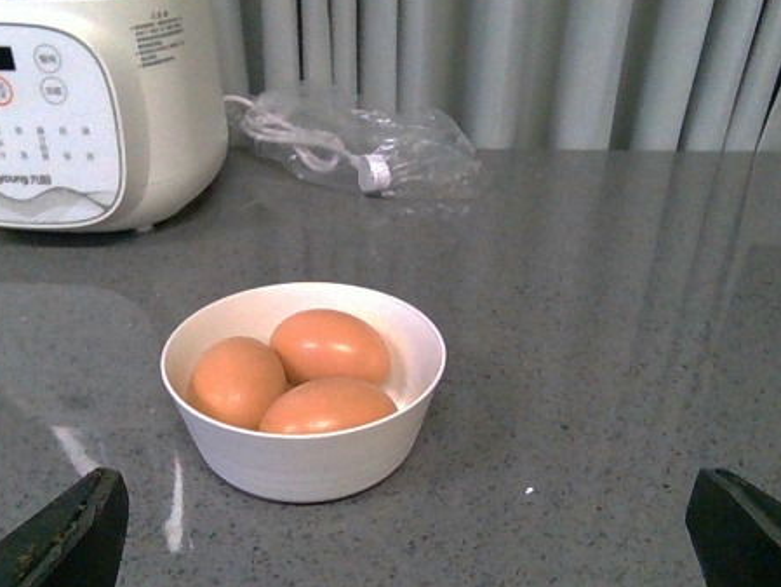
Query: Tell the distance of the fingers tips to the bowl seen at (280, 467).
Result: Roughly 16.2 centimeters.
Query: Is the gripper to the left of the egg seen at (320, 342) in the image?
Result: no
Query: how far till the fingertips are even with the egg seen at (320, 342)
Result: Roughly 19.3 centimeters ahead of the tips.
